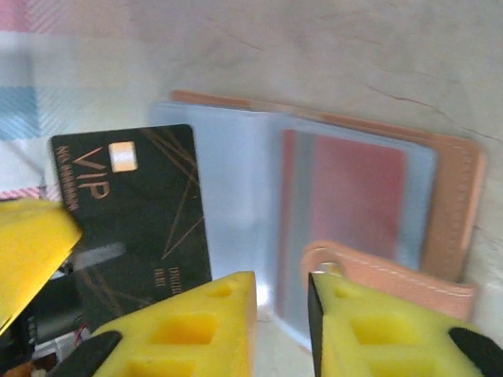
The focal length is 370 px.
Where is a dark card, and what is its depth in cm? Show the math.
Pixel: (128, 182)
Endpoints: (83, 230), (202, 209)
Apparent size = sqrt((202 - 83)^2 + (230 - 209)^2) = 121 px
Actual size: about 4.6 cm
Distance = focal length * actual size / apparent size = 370 * 4.6 / 121 = 14.1 cm
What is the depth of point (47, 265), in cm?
13.4
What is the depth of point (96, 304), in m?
0.150
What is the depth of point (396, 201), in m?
0.117
